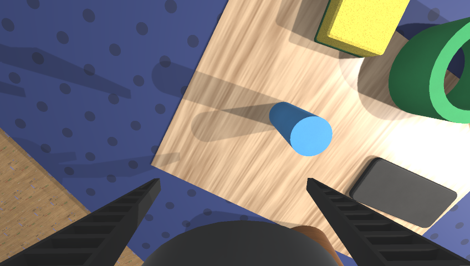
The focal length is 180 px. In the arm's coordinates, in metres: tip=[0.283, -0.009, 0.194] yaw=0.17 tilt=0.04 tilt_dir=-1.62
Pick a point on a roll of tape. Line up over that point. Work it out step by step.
Roll of tape: at (428, 72)
Where the gripper would land: (233, 136)
Error right in the picture ≈ 0.188 m
Error up in the picture ≈ 0.080 m
Picture right, in the arm's axes = (cos(yaw), sin(yaw)) = (cos(0.17), sin(0.17)) = (0.986, 0.169)
Picture up, in the arm's axes = (-sin(yaw), cos(yaw)) = (-0.169, 0.986)
Move = error right × picture right + error up × picture up = 0.188 × (0.986, 0.169) + 0.080 × (-0.169, 0.986) = (0.172, 0.111) m
Target = tip + move = (0.283, -0.009) + (0.172, 0.111) = (0.455, 0.102) m
Length of the move = √(0.172² + 0.111²) = 0.205 m
Lined up already (within 0.02 m)? 0.205 ≥ 0.02, so no
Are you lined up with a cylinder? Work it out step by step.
Cylinder: at (301, 128)
Where the gripper would land: (233, 136)
Error right in the picture ≈ 0.054 m
Error up in the picture ≈ 0.035 m
Picture right, in the arm's axes = (cos(yaw), sin(yaw)) = (cos(0.17), sin(0.17)) = (0.986, 0.169)
Picture up, in the arm's axes = (-sin(yaw), cos(yaw)) = (-0.169, 0.986)
Move = error right × picture right + error up × picture up = 0.054 × (0.986, 0.169) + 0.035 × (-0.169, 0.986) = (0.047, 0.044) m
Target = tip + move = (0.283, -0.009) + (0.047, 0.044) = (0.330, 0.035) m
Length of the move = √(0.047² + 0.044²) = 0.064 m
Lined up (within 0.02 m)? 0.064 ≥ 0.02, so no
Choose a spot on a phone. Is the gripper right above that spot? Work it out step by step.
Phone: at (402, 193)
Where the gripper would land: (233, 136)
Error right in the picture ≈ 0.242 m
Error up in the picture ≈ -0.083 m
Picture right, in the arm's axes = (cos(yaw), sin(yaw)) = (cos(0.17), sin(0.17)) = (0.986, 0.169)
Picture up, in the arm's axes = (-sin(yaw), cos(yaw)) = (-0.169, 0.986)
Move = error right × picture right + error up × picture up = 0.242 × (0.986, 0.169) + (-0.083) × (-0.169, 0.986) = (0.253, -0.041) m
Target = tip + move = (0.283, -0.009) + (0.253, -0.041) = (0.536, -0.050) m
Length of the move = √(0.253² + (-0.041)²) = 0.256 m
Lined up (within 0.02 m)? 0.256 ≥ 0.02, so no
